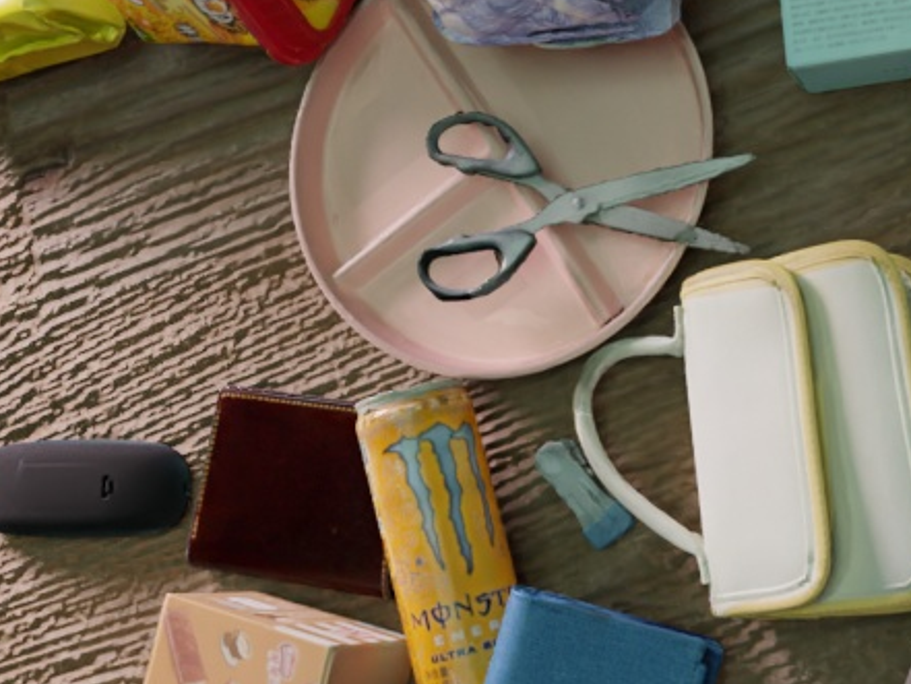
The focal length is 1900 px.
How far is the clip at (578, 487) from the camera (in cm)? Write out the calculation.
Edge pixels: (542, 444), (619, 540)
Actual span across the view ≈ 5.9 cm
Span in pixels = √((619 − 542)² + (540 − 444)²) = 123 px
Depth = focal length × actual span / span in pixels = 1900 × 5.9 / 123 = 91.1 cm
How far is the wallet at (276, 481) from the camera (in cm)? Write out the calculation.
Edge pixels: (285, 393), (286, 582)
Actual span across the view ≈ 9.7 cm
Span in pixels = √((286 − 285)² + (582 − 393)²) = 189 px
Depth = focal length × actual span / span in pixels = 1900 × 9.7 / 189 = 97.5 cm
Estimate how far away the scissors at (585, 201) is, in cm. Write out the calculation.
Edge pixels: (425, 150), (751, 158)
Actual span across the view ≈ 15.8 cm
Span in pixels = √((751 − 425)² + (158 − 150)²) = 326 px
Depth = focal length × actual span / span in pixels = 1900 × 15.8 / 326 = 92.1 cm
